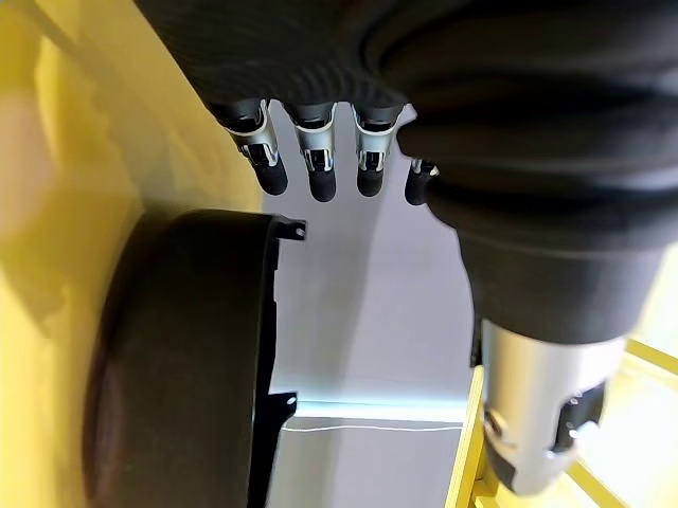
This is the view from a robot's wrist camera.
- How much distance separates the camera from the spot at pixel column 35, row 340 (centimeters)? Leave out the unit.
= 10
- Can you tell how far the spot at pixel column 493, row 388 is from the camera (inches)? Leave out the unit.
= 3
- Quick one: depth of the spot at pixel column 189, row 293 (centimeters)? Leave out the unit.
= 14
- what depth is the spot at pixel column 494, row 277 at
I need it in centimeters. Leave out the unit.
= 6
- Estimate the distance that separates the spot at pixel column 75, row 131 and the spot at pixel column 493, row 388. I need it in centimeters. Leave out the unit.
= 15
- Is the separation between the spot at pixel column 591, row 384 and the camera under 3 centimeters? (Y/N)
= N
